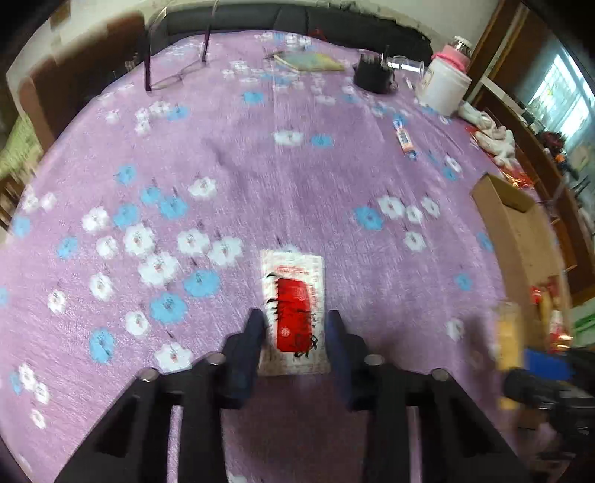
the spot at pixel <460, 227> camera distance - 7.3 inches
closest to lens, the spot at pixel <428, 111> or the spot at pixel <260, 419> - The spot at pixel <260, 419>
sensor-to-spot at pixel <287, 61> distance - 11.1 inches
